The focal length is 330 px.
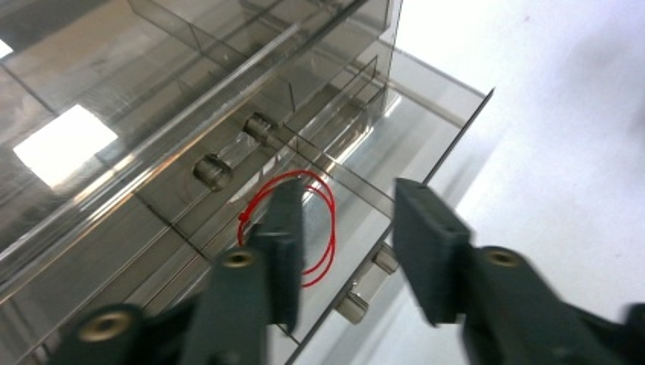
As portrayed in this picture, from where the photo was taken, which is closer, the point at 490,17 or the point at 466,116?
the point at 466,116

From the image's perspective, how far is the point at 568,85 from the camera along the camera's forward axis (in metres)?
0.251

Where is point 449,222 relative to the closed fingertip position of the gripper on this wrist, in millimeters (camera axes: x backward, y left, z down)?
(37, -20, 2)

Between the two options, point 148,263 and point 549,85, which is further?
point 549,85

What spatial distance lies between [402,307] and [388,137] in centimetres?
11.4

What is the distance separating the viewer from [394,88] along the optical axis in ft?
0.661

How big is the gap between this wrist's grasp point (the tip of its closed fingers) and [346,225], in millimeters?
90

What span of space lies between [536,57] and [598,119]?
0.070m

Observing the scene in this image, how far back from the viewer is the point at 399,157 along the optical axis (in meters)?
0.224

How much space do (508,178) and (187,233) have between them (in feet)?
0.636

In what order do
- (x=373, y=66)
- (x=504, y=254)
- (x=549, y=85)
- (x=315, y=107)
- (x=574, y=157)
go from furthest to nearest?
(x=549, y=85), (x=574, y=157), (x=373, y=66), (x=315, y=107), (x=504, y=254)

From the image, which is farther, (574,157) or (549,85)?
(549,85)

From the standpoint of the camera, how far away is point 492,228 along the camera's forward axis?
0.647 feet

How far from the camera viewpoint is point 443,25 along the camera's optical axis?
29.0 centimetres

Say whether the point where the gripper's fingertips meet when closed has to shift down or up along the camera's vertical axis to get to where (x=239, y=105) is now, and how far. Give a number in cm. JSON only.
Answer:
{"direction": "up", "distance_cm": 3.5}

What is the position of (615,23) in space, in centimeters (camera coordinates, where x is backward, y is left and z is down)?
(-28.5, -25.3, -13.8)

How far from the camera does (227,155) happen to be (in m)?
0.124

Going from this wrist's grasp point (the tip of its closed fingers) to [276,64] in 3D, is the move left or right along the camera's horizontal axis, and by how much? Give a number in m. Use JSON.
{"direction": "left", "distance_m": 0.027}

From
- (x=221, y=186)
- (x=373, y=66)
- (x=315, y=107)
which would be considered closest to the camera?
(x=221, y=186)

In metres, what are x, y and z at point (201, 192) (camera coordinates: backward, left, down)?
(-0.128, 0.047, 0.004)

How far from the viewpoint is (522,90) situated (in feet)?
0.820

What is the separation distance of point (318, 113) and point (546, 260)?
154 millimetres

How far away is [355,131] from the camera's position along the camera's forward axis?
0.735 ft

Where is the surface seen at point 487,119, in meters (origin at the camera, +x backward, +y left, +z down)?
(-0.238, -0.119, -0.046)

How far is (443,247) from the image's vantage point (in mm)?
72

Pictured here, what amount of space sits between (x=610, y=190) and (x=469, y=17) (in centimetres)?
18.4

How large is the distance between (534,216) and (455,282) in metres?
0.161
